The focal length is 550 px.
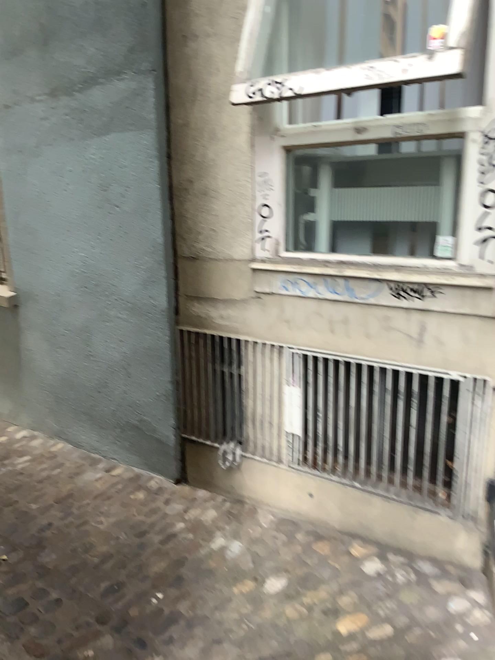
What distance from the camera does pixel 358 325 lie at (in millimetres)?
2264

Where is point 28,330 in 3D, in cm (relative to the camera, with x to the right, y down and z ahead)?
(-156, 5, 393)

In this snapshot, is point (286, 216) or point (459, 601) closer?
point (459, 601)

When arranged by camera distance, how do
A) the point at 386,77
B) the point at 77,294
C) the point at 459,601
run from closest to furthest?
the point at 386,77 → the point at 459,601 → the point at 77,294

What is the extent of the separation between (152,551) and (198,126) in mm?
1972

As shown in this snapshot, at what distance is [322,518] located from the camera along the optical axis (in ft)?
8.29

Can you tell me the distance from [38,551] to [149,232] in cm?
163

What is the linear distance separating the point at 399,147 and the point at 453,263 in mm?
493

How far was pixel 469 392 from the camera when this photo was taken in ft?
6.88

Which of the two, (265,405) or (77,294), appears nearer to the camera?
(265,405)

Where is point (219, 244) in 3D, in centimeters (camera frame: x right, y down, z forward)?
(-13, -37, 262)

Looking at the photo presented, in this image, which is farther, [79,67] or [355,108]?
[79,67]

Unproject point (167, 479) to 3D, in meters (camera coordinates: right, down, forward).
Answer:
(-0.45, 0.90, 3.13)

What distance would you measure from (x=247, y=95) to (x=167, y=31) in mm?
803

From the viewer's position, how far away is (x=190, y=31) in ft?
8.10

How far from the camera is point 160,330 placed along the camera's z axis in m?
2.91

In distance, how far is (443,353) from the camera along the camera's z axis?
2.07 meters

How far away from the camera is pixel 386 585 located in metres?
2.15

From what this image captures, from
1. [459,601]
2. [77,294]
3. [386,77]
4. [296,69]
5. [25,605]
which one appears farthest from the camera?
[77,294]

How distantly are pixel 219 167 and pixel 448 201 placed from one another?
102cm

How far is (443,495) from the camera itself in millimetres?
2223

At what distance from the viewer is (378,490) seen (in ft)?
7.78

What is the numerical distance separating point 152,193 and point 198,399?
42.6 inches
